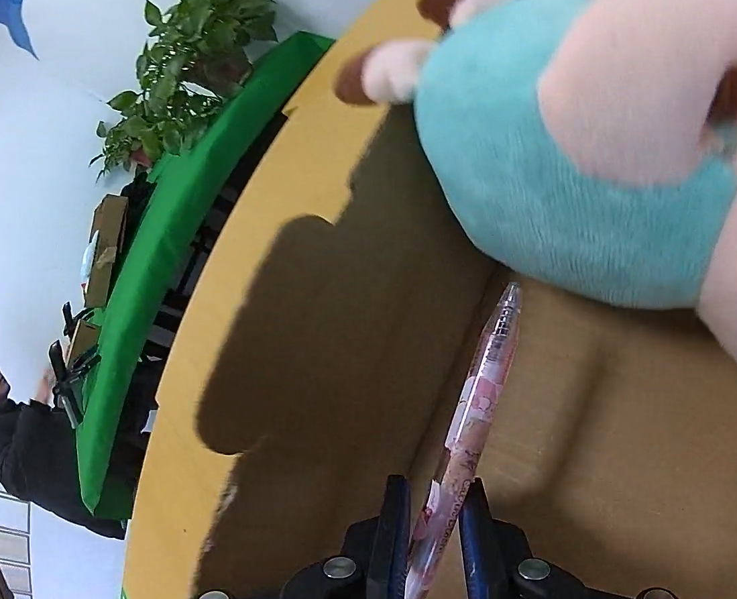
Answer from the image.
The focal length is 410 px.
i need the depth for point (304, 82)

Point (304, 82) has a depth from the camera of 51.5 cm.

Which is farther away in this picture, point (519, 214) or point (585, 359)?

Between point (585, 359) and point (519, 214), the one that lies farther from the camera is point (585, 359).

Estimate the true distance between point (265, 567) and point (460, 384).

In the real scene, point (265, 567) and point (460, 384) are separated by 10.2 cm, point to point.

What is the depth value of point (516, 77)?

Point (516, 77) has a depth from the camera of 7.0 cm.

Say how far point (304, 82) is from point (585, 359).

Point (304, 82) and point (585, 359) sit about 53.3 cm from each other.

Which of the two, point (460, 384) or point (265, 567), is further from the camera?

Comparing point (460, 384) with point (265, 567), the object at greater depth is point (460, 384).

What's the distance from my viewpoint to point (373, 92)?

Point (373, 92) lies at roughly 11.7 cm from the camera.

